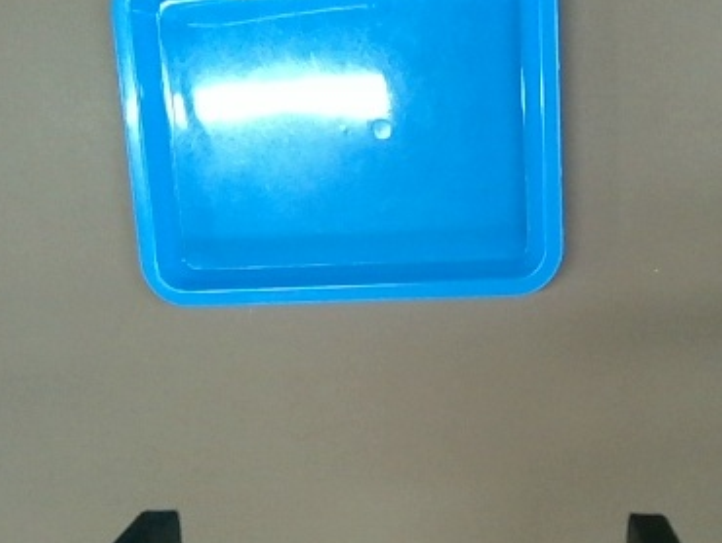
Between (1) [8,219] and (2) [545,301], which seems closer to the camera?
(2) [545,301]

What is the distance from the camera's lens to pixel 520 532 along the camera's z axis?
64.3 centimetres

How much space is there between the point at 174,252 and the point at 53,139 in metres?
0.134

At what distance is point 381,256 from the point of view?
0.617 m

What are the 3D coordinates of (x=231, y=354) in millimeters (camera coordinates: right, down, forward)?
(-107, 70, 653)

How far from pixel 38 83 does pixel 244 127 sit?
171mm

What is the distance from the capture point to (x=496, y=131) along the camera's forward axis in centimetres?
58.5

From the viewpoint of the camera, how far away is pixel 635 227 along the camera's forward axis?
22.87 inches

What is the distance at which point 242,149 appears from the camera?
618mm

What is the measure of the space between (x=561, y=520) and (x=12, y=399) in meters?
0.486

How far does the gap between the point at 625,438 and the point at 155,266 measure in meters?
0.409

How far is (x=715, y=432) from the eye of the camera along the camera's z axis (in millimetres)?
600

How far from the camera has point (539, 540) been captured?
641 millimetres

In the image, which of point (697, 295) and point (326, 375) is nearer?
point (697, 295)

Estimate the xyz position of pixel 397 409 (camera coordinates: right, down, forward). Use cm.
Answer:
(3.2, 11.6, 63.9)

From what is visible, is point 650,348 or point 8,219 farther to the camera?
point 8,219

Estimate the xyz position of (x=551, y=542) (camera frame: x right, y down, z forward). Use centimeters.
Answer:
(16.5, 23.5, 64.0)

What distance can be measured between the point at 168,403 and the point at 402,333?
212 mm

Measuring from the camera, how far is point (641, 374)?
601 millimetres

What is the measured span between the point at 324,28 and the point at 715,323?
0.389m

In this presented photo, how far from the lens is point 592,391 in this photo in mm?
610
